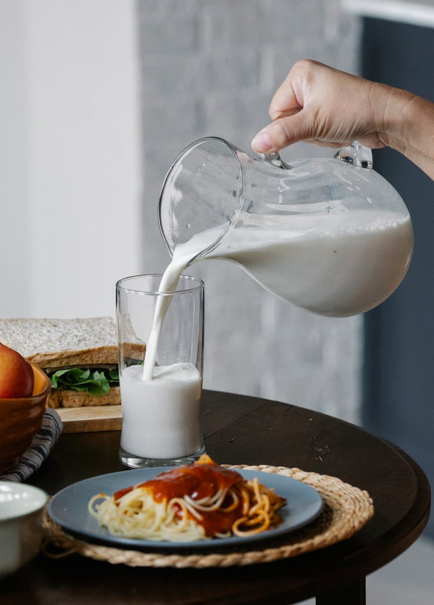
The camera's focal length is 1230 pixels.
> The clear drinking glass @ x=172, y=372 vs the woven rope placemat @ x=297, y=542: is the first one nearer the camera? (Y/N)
N.
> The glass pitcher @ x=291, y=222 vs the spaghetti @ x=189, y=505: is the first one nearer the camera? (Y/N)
N.
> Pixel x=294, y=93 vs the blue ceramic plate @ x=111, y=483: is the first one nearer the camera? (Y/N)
N.
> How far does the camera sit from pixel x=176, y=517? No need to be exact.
The depth is 83cm.
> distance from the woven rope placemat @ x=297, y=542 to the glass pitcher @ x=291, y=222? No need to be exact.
Straight line: 30cm.
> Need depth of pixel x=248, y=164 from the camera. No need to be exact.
Roughly 102cm from the viewpoint.
